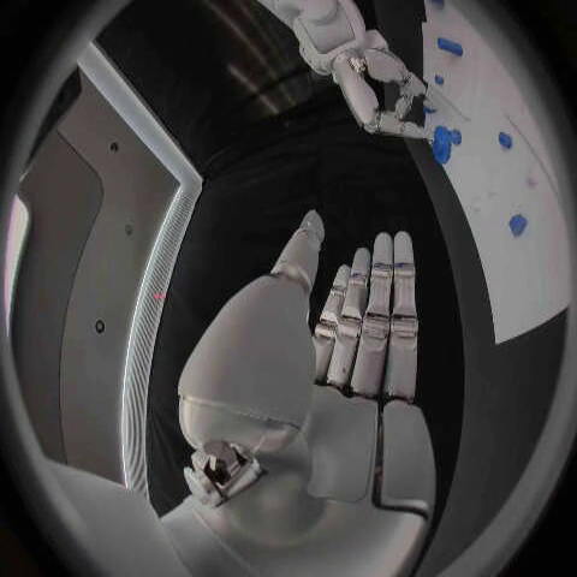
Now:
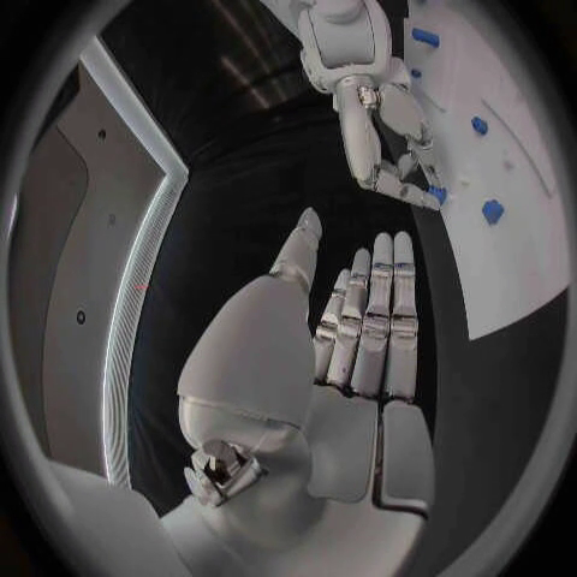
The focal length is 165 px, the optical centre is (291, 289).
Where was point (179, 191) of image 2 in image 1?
[194, 200]
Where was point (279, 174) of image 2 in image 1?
[294, 180]
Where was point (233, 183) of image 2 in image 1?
[248, 190]
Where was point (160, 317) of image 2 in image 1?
[179, 326]
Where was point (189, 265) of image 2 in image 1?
[207, 273]
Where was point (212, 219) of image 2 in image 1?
[228, 227]
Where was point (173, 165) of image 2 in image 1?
[187, 174]
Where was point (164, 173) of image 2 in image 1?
[178, 183]
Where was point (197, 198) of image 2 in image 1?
[212, 207]
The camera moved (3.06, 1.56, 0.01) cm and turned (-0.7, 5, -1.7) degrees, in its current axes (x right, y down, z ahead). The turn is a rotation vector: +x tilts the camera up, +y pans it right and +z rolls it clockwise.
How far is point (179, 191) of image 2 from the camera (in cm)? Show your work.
In image 1: (194, 200)
Lens distortion: too large to triangulate
Depth by eye ≈ 124.3 cm
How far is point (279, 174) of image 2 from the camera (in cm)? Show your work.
In image 1: (294, 180)
Lens distortion: too large to triangulate
Depth by eye ≈ 93.1 cm
